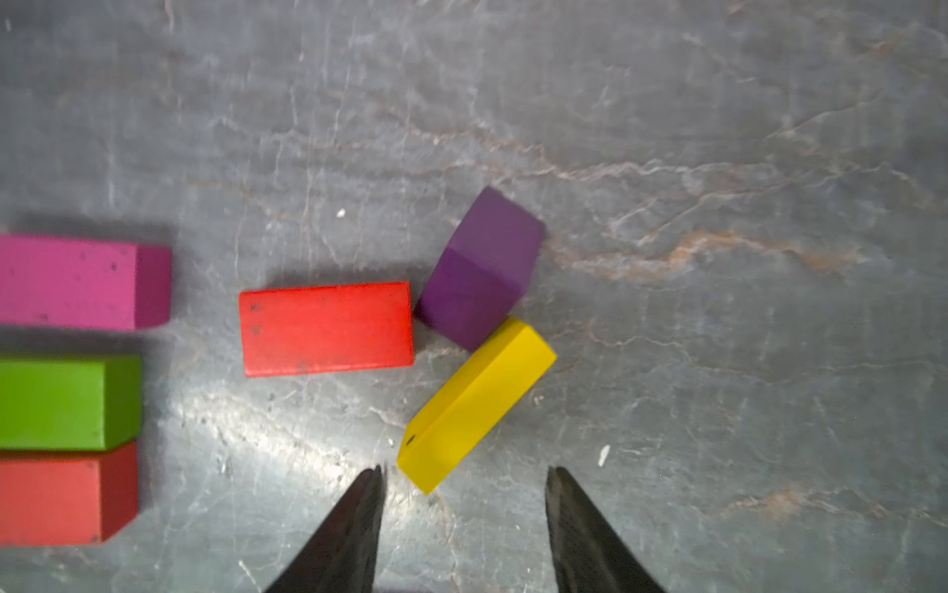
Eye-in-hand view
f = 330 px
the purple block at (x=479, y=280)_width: 2.9 centimetres
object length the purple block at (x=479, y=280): 5.6 centimetres
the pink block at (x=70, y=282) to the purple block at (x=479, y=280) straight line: 13.9 centimetres
